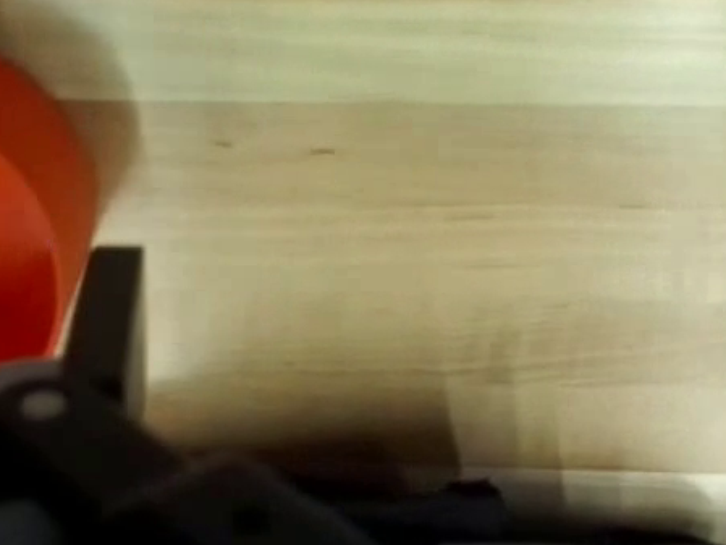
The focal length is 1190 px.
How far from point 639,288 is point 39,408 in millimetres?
223

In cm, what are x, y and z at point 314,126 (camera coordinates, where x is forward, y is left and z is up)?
(28.9, 1.2, 3.6)

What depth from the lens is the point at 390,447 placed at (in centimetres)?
33.3

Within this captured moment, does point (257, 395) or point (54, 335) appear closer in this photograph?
point (54, 335)

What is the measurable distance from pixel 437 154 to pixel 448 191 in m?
0.010

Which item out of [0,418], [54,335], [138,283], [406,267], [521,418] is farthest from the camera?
[521,418]

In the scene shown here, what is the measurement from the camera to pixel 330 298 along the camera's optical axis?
311mm

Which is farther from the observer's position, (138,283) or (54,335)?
(54,335)

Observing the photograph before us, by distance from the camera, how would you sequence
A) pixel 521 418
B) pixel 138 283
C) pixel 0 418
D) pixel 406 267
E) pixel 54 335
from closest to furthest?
pixel 0 418, pixel 138 283, pixel 54 335, pixel 406 267, pixel 521 418

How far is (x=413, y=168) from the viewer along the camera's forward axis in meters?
0.295

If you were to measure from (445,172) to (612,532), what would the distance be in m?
0.118

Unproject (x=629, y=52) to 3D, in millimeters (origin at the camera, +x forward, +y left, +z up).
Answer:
(283, -63, 52)

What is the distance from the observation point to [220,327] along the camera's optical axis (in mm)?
314

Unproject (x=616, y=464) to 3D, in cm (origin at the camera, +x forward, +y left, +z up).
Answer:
(33.7, -6.9, -5.2)

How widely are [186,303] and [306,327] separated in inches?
1.27

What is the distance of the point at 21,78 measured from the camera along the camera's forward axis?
276 mm

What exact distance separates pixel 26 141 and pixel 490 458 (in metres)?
0.156

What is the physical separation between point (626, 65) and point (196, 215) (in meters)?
0.111

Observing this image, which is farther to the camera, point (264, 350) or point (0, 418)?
point (264, 350)

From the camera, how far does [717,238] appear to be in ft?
1.004

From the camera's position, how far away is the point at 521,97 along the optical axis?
0.288 meters

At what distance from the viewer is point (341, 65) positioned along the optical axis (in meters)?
0.283

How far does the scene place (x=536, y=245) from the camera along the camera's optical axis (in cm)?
30.6
